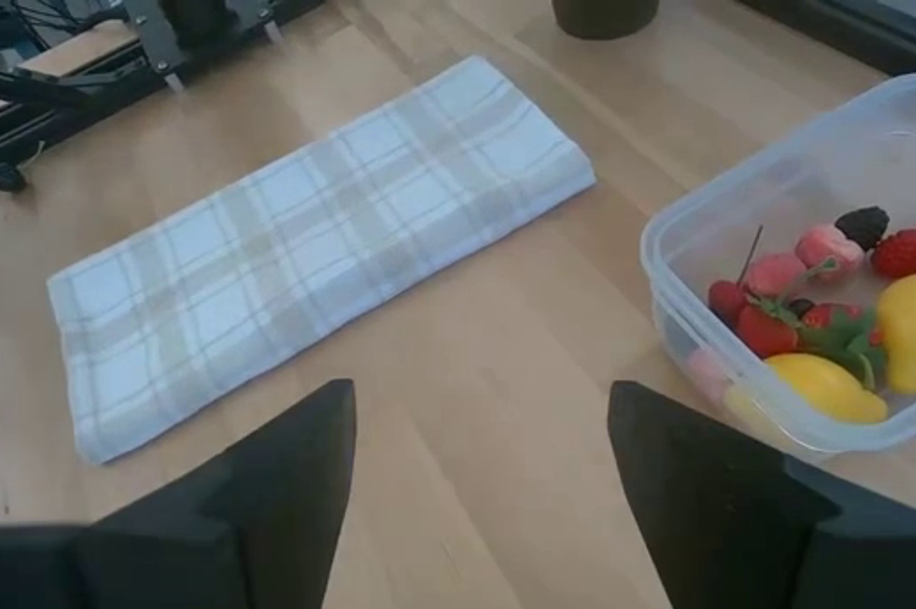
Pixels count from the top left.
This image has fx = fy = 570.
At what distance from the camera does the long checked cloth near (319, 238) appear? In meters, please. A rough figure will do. 0.38 m
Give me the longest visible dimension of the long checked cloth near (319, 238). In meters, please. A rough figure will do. 0.36 m
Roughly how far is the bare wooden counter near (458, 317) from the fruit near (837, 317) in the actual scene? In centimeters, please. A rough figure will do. 19 cm
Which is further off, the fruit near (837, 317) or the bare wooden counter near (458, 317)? the bare wooden counter
